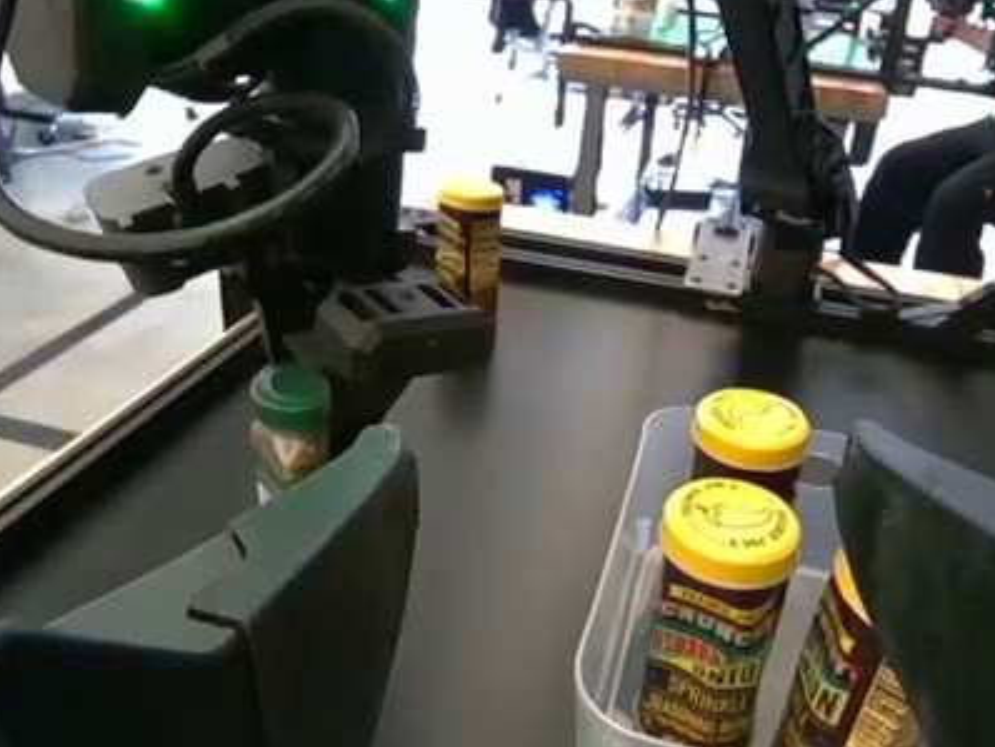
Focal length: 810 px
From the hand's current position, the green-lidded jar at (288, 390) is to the left.
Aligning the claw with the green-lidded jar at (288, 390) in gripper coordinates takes 124mm to the left and 90mm down.
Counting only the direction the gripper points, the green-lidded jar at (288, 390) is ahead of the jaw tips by 223mm.
